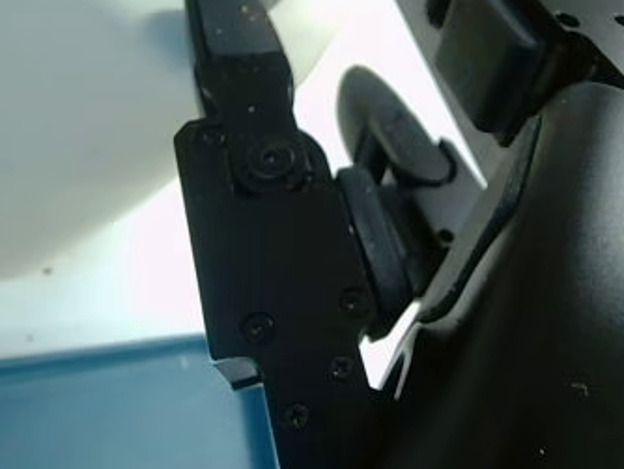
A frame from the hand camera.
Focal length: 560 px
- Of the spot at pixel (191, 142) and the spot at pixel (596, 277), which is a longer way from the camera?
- the spot at pixel (191, 142)
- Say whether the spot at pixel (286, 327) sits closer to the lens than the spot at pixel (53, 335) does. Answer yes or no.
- yes
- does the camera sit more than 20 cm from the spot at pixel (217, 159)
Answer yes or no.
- no
